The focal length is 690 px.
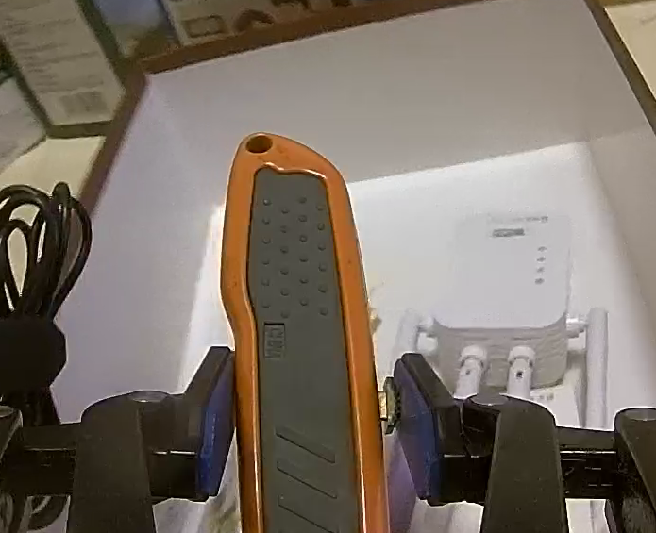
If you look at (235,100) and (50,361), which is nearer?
(50,361)

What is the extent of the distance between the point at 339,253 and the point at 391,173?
0.937 feet

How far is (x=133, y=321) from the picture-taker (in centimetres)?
33.1

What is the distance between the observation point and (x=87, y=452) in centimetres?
8.2

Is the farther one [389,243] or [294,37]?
[389,243]

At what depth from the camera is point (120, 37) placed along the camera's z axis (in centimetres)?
48.7

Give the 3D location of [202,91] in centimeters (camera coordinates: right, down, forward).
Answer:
(-7.1, -9.8, 38.6)

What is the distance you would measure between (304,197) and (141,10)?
16.50 inches

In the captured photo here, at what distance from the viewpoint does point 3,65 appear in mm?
535

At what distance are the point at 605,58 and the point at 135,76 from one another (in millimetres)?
248

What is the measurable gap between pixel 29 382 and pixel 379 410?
3.38 inches

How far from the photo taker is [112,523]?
0.222ft

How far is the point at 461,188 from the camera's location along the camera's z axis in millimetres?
408

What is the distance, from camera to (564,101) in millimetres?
382

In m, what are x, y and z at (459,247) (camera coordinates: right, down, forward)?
(0.060, -0.008, 0.322)

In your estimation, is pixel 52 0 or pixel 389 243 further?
pixel 52 0

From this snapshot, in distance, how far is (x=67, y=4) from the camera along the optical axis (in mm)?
461

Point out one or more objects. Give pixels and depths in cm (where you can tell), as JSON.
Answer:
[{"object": "white router", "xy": [506, 292], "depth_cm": 29.0}, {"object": "cable", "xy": [31, 245]}]
